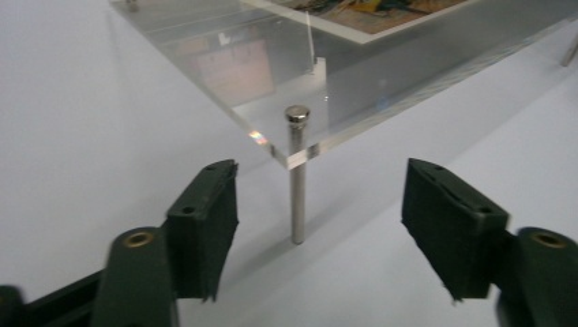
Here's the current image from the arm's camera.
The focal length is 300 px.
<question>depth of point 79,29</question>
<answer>Approximately 0.230 m.</answer>
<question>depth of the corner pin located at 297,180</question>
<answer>Approximately 0.116 m.</answer>
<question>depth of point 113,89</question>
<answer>Approximately 0.194 m.</answer>
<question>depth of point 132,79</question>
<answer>Approximately 0.201 m.</answer>
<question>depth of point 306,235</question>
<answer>Approximately 0.144 m.</answer>
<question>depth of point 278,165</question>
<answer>Approximately 0.167 m.</answer>
